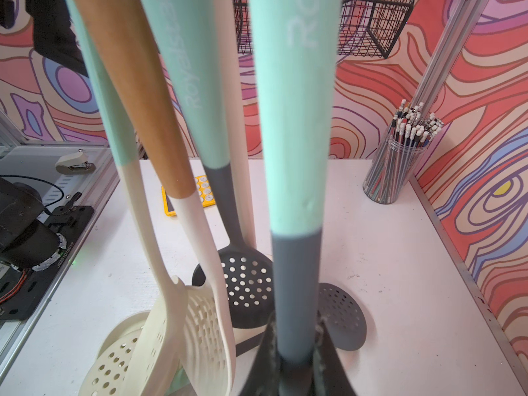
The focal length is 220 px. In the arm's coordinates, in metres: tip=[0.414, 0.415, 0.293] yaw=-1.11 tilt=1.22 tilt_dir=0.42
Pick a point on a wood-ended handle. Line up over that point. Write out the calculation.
Wood-ended handle: pixel (115, 21)
Going straight down, the gripper lands at: (294, 323)
Offset right in the image ~ -0.072 m
Offset up in the image ~ 0.065 m
Image right, in the arm's axes = (cos(yaw), sin(yaw)) = (cos(-1.11), sin(-1.11)) = (0.445, -0.896)
Image up, in the arm's axes = (-sin(yaw), cos(yaw)) = (0.896, 0.445)
Move = offset right * image right + offset up * image up = -0.072 * (0.445, -0.896) + 0.065 * (0.896, 0.445) = (0.026, 0.093) m
Target = tip + move = (0.414, 0.415) + (0.026, 0.093) = (0.440, 0.508) m
Length of the move = sqrt(0.026**2 + 0.093**2) = 0.097 m
Already lined up (within 0.02 m)? 0.097 >= 0.02, so no
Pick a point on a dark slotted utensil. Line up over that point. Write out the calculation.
Dark slotted utensil: pixel (340, 310)
Going straight down, the gripper lands at: (294, 323)
Offset right in the image ~ 0.097 m
Offset up in the image ~ 0.083 m
Image right, in the arm's axes = (cos(yaw), sin(yaw)) = (cos(-1.11), sin(-1.11)) = (0.445, -0.896)
Image up, in the arm's axes = (-sin(yaw), cos(yaw)) = (0.896, 0.445)
Move = offset right * image right + offset up * image up = 0.097 * (0.445, -0.896) + 0.083 * (0.896, 0.445) = (0.118, -0.050) m
Target = tip + move = (0.414, 0.415) + (0.118, -0.050) = (0.532, 0.365) m
Length of the move = sqrt(0.118**2 + (-0.050)**2) = 0.128 m
Already lined up (within 0.02 m)? 0.128 >= 0.02, so no
